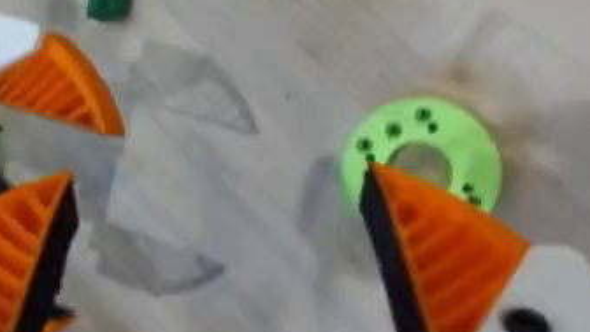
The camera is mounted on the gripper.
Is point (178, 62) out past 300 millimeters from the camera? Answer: Yes
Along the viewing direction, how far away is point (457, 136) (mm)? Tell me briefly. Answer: The depth is 381 millimeters.
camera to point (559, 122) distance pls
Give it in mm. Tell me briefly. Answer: The depth is 385 millimeters.
